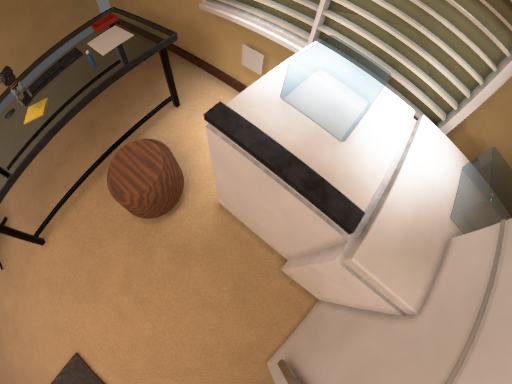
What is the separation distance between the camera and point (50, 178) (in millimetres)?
1582

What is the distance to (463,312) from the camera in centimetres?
40.7

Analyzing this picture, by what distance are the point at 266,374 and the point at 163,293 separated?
89.1 cm

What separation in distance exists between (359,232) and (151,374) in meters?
1.609

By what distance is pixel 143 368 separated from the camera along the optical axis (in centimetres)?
119.7

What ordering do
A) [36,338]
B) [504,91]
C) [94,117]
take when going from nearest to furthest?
[504,91] → [36,338] → [94,117]

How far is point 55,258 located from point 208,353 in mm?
1390

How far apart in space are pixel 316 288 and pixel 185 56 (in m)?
2.373

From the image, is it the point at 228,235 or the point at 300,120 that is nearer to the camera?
the point at 300,120

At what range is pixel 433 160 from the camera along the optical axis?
2.615 ft

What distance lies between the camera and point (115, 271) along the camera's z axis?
141.6 cm

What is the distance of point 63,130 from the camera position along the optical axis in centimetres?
175.4

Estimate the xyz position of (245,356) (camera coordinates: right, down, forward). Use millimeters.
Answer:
(-69, 1085, 1313)

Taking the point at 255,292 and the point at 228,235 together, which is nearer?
the point at 255,292

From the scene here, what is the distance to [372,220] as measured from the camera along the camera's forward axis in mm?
701

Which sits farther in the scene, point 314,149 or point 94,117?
point 94,117

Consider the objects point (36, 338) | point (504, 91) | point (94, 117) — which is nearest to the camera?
point (504, 91)

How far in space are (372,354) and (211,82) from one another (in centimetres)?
229.0

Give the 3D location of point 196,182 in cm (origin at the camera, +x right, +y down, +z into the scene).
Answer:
(-43.3, -6.9, 169.9)

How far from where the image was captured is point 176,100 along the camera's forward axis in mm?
1833

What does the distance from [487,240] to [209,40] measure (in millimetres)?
2225

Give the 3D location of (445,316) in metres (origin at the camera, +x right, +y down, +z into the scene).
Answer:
(0.542, 0.356, 0.462)

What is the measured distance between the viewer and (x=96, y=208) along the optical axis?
1551mm
